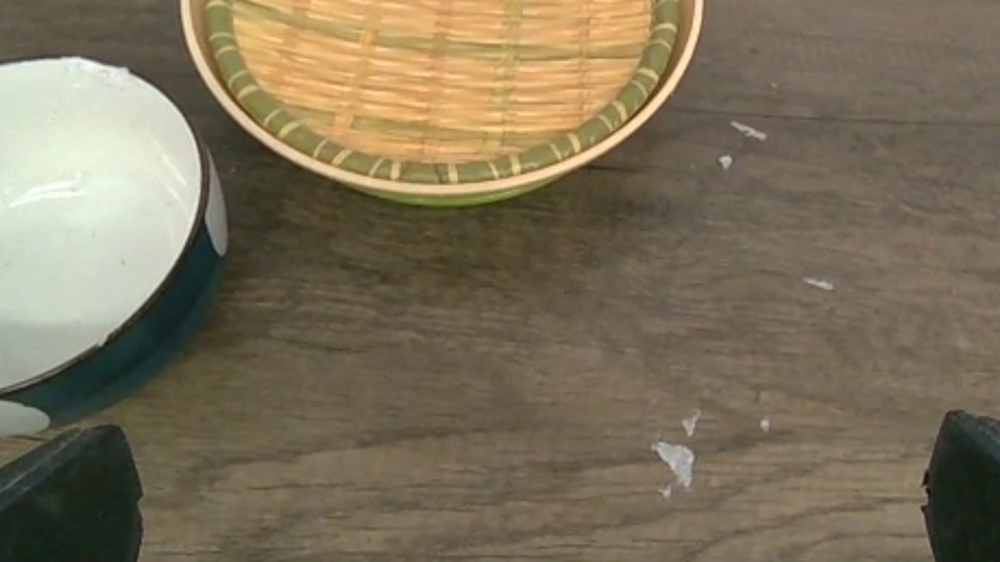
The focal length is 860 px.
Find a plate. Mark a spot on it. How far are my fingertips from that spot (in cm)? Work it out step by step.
Where the fingertips would meet: at (532, 473), depth ≈ 9.5 cm
Plate: at (443, 3), depth ≈ 34.0 cm
Forward = object depth - fingertip depth = 34.0 - 9.5 = 24.5 cm
Right of the fingertips ≈ -3.4 cm
Down from the fingertips ≈ -9.8 cm
Straight-line distance = √(forward² + right² + down²) = √(24.5² + (-3.4)² + (-9.8)²) = 26.6 cm
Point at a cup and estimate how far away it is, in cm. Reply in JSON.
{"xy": [5, 234], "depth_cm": 28.9}
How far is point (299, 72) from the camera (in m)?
0.31
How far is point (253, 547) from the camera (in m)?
0.25
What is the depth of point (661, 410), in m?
0.28
